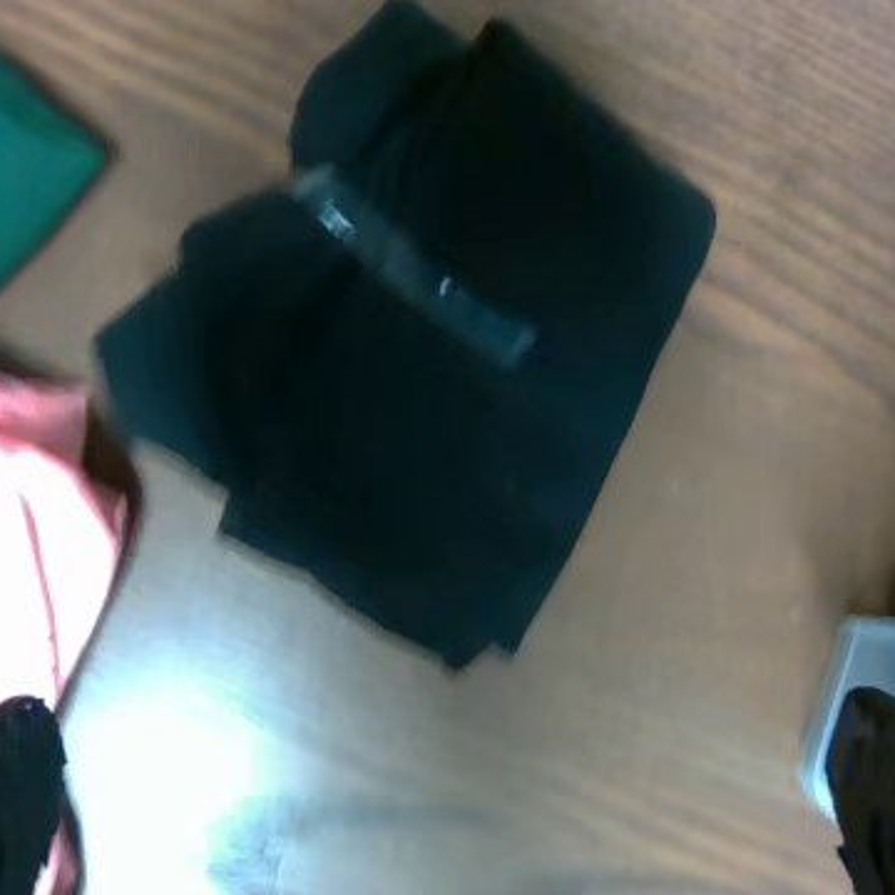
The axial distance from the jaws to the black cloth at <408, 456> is 132 mm.
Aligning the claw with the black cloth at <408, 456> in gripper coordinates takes 5 mm to the left and 29 mm down.
